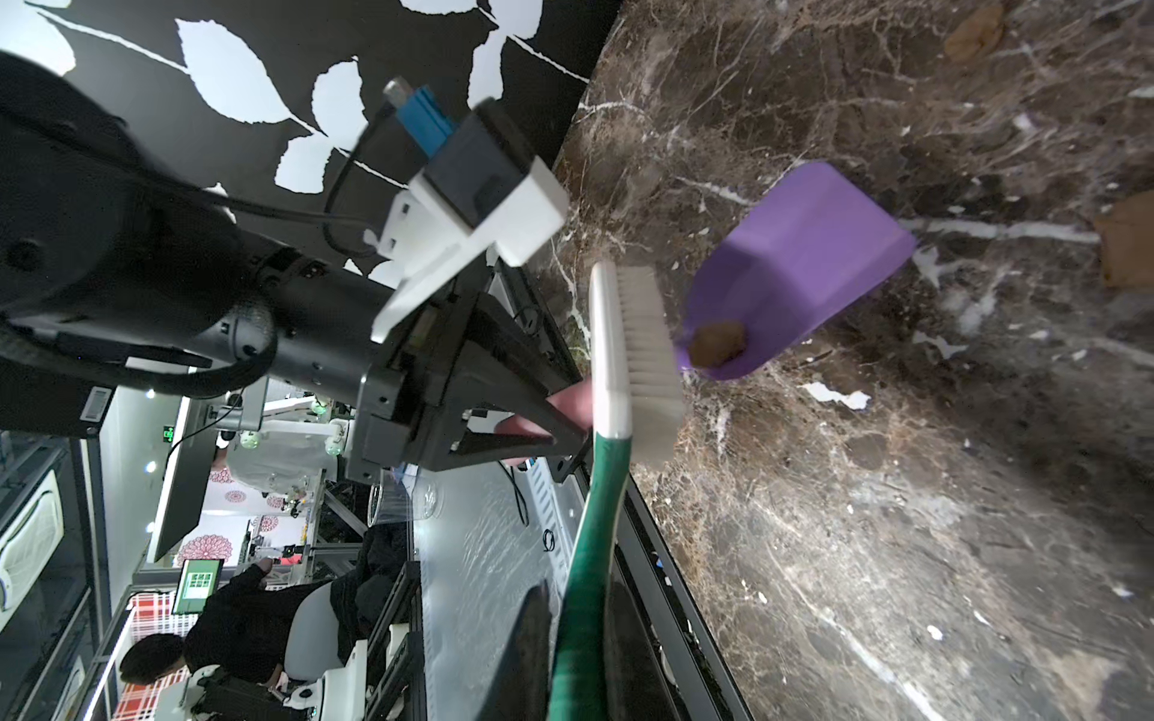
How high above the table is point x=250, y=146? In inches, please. 13.0 inches
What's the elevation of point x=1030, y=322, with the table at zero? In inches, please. 0.0 inches
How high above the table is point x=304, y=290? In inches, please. 8.9 inches
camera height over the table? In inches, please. 8.5 inches
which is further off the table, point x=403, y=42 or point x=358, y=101 point x=358, y=101
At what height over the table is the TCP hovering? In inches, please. 6.1 inches
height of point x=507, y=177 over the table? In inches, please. 6.8 inches
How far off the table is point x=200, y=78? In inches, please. 14.9 inches
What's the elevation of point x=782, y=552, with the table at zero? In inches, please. 0.0 inches
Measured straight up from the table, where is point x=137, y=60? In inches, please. 16.8 inches
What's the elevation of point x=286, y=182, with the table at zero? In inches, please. 11.5 inches
